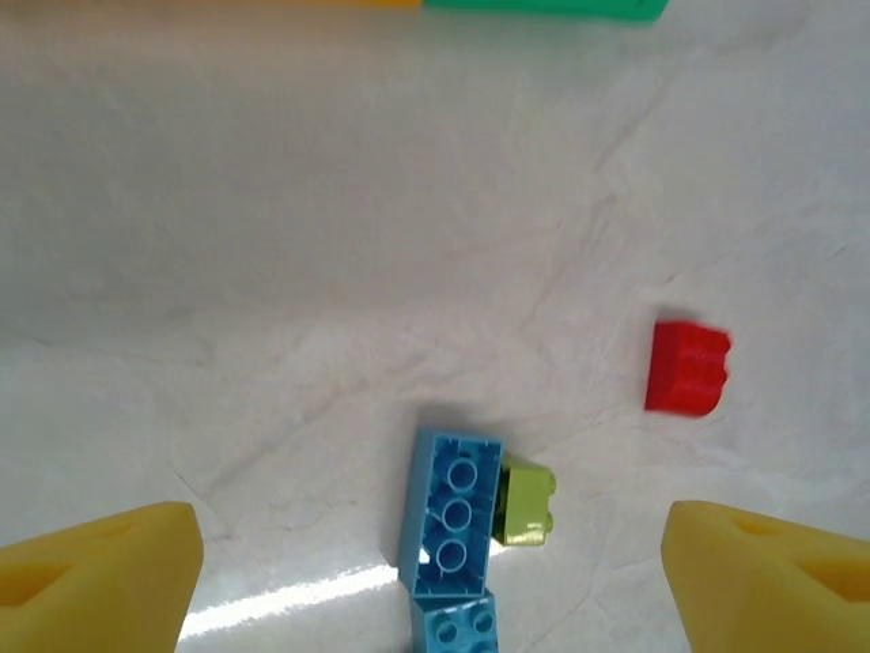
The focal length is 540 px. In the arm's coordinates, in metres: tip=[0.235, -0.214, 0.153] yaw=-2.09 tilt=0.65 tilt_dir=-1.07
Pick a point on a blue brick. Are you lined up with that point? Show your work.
Blue brick: at (454, 513)
Spot straight below the gripper: (306, 443)
Error right in the image: about 0.058 m
Error up in the image: about -0.029 m
Image right, in the arm's axes = (cos(yaw), sin(yaw)) = (cos(-2.09), sin(-2.09)) = (-0.496, -0.868)
Image up, in the arm's axes = (-sin(yaw), cos(yaw)) = (0.868, -0.496)
Move = error right * image right + error up * image up = 0.058 * (-0.496, -0.868) + (-0.029) * (0.868, -0.496) = (-0.054, -0.036) m
Target = tip + move = (0.235, -0.214) + (-0.054, -0.036) = (0.181, -0.250) m
Distance to move = sqrt((-0.054)^2 + (-0.036)^2) = 0.065 m
Lined up (within 0.02 m)? 0.065 >= 0.02, so no
